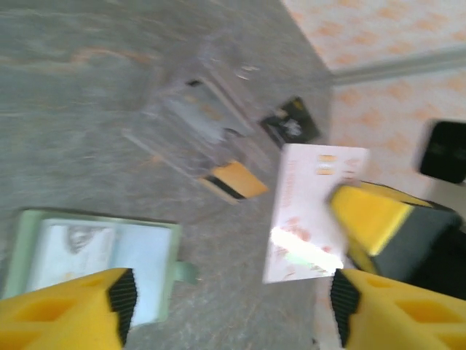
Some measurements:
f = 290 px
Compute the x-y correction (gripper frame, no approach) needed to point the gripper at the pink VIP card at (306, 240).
0.045 m to the right, 0.039 m down

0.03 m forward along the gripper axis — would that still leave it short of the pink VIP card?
yes

